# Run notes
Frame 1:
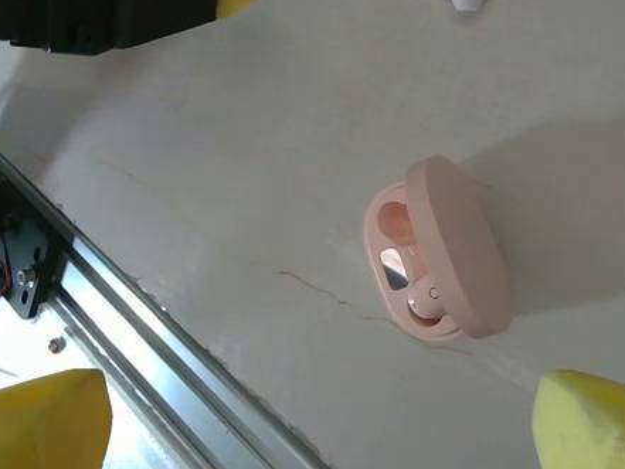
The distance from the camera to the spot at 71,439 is 84 millimetres.
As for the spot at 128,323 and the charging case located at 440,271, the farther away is the spot at 128,323.
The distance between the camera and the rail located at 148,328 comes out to 325 millimetres.
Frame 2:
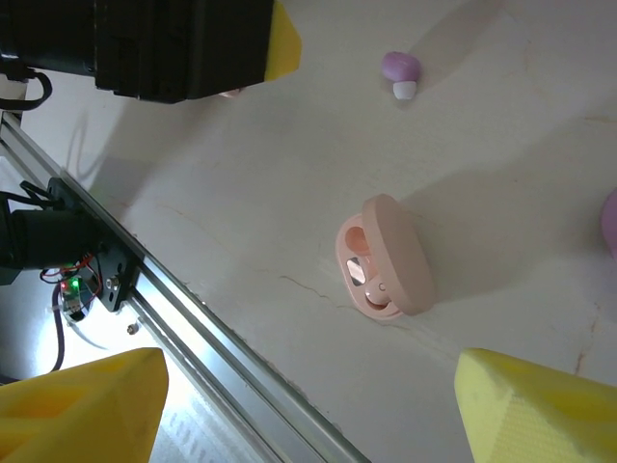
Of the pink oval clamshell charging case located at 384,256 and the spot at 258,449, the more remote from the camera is the spot at 258,449.
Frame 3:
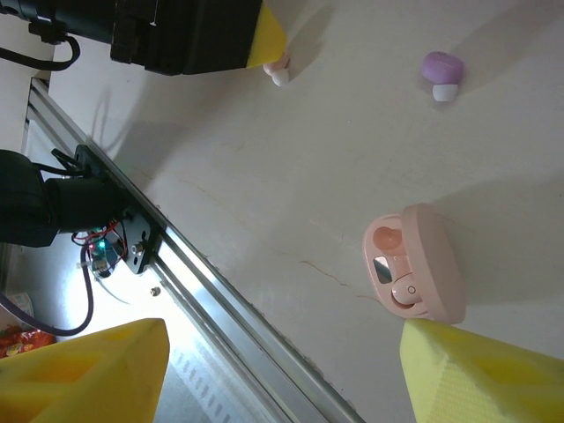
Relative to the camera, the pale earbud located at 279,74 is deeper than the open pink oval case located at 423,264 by 100 millimetres.
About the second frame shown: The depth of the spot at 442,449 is 204 millimetres.
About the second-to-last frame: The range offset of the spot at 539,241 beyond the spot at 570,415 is 106 millimetres.
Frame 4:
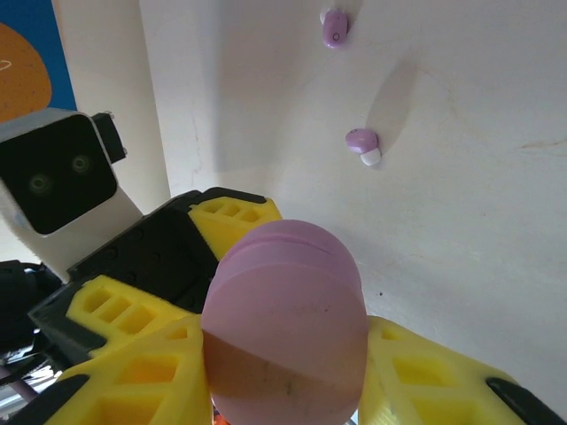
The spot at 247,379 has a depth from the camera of 79 millimetres.
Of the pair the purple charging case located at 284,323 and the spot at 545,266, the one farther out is the spot at 545,266.
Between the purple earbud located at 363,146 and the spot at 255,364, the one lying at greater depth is the purple earbud located at 363,146.
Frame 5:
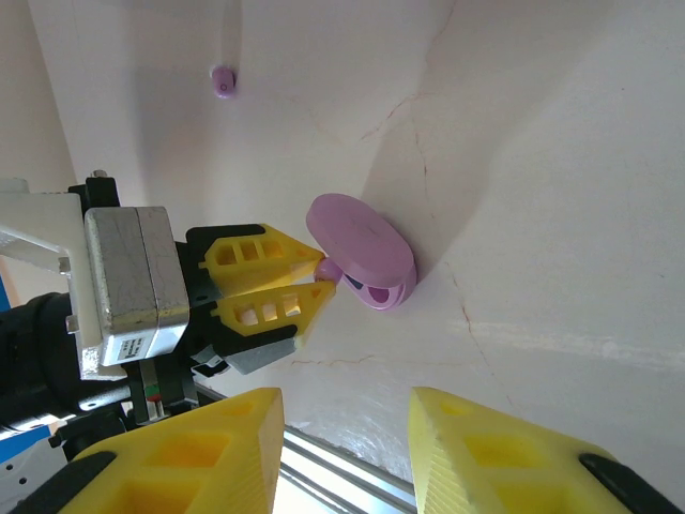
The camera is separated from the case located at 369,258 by 189 millimetres.
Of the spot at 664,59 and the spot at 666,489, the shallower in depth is the spot at 664,59.
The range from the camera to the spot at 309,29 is 239 millimetres.
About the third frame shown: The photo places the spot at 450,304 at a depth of 154 millimetres.
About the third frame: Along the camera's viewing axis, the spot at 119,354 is 70 millimetres out.
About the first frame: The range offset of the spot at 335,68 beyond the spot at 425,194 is 73 millimetres.
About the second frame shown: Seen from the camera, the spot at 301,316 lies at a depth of 257 millimetres.
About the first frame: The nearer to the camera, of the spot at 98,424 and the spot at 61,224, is the spot at 98,424.
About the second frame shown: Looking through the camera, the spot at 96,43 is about 159 millimetres away.
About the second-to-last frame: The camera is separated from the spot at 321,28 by 242 millimetres.
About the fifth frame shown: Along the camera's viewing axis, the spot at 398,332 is 246 millimetres out.
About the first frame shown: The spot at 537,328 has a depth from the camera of 199 millimetres.
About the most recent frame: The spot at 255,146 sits 304 millimetres from the camera.
